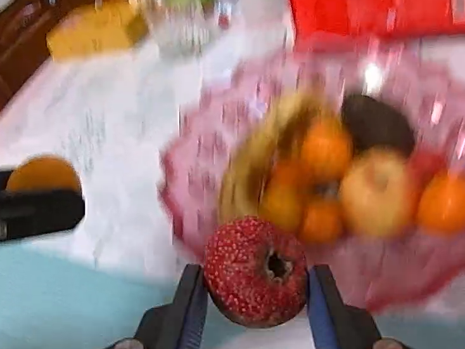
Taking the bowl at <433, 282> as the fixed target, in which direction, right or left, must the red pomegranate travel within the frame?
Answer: right
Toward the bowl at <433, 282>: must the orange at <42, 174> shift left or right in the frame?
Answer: right
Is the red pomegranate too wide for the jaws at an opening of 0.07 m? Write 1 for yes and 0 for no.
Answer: 0
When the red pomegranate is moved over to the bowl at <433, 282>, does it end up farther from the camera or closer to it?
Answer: farther
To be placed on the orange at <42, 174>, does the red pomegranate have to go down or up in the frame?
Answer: up
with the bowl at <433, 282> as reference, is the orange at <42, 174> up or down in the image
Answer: up
